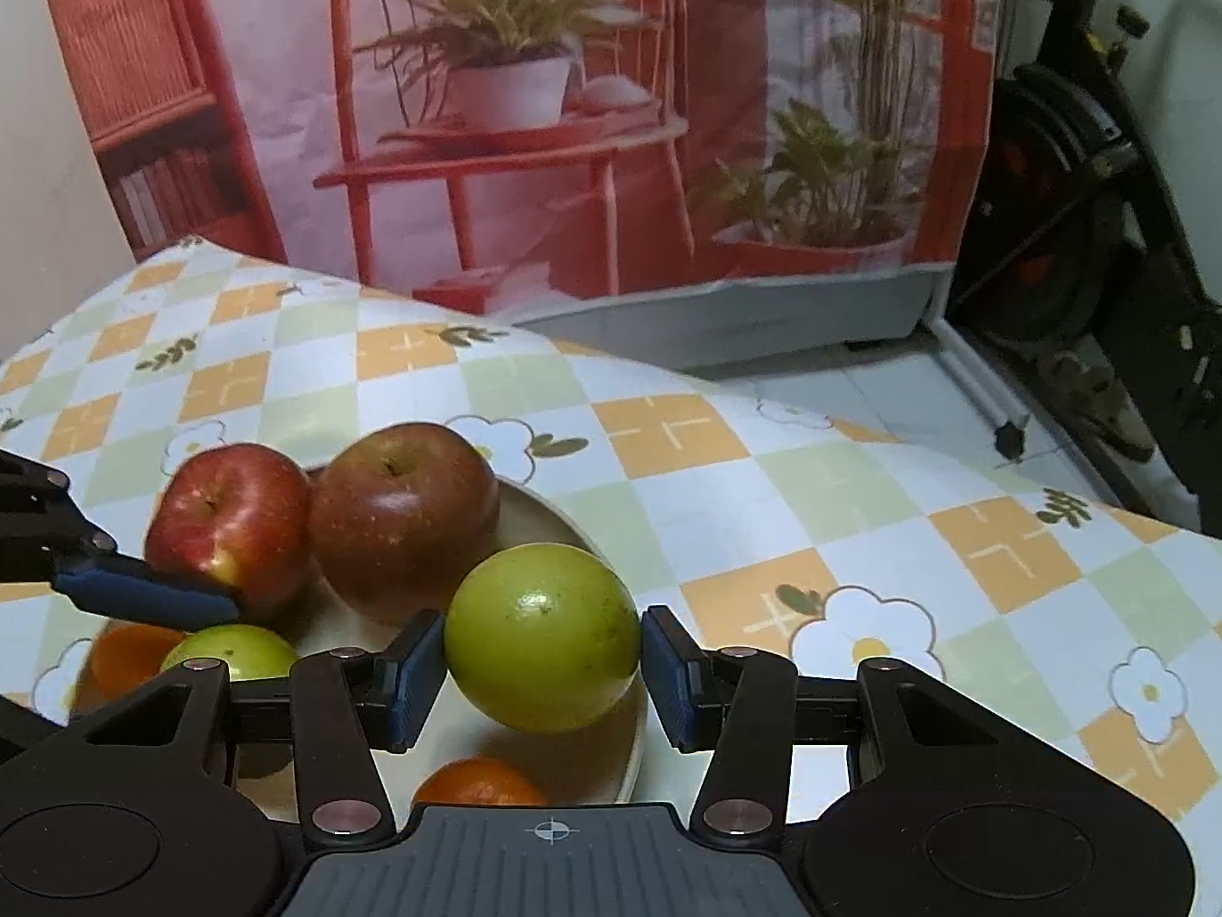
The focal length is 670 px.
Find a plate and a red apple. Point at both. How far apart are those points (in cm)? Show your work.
Plate: at (591, 765), depth ~ 17.2 cm
Red apple: at (408, 504), depth ~ 19.3 cm
Offset in the image plane ~ 9.0 cm
Depth offset = 19.3 - 17.2 = 2.1 cm
Total distance = sqrt(offset in the image plane**2 + depth offset**2) = sqrt(9.0**2 + 2.1**2) = 9.2 cm
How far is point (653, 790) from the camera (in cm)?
17.7
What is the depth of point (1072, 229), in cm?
71.8
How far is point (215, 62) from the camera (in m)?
0.593
